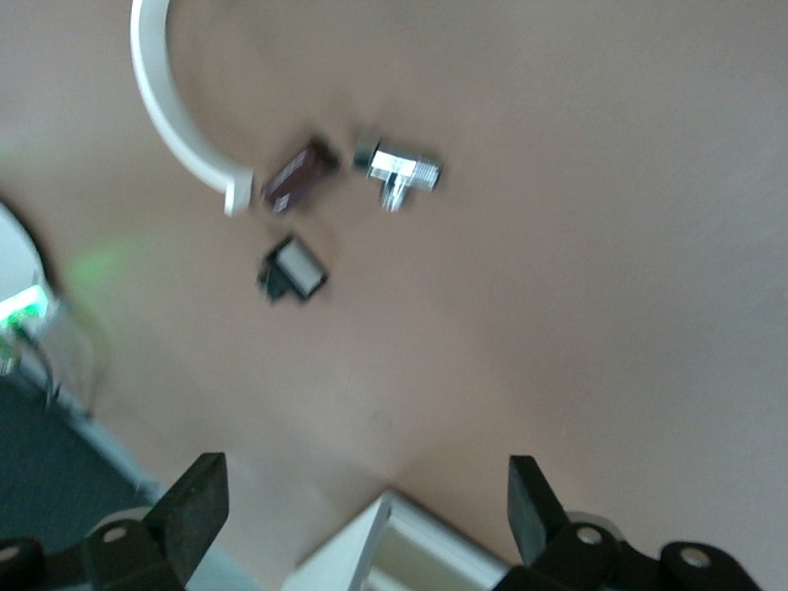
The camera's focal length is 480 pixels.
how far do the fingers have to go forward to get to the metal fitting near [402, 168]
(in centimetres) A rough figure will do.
Measured along the approach axis, the fingertips are short of the metal fitting near [402, 168] by 16 cm.
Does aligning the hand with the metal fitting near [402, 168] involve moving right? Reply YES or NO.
YES
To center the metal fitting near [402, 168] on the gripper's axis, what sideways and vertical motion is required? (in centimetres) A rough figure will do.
To center the metal fitting near [402, 168] on the tool axis, the gripper moves 1 cm to the right and 14 cm up.
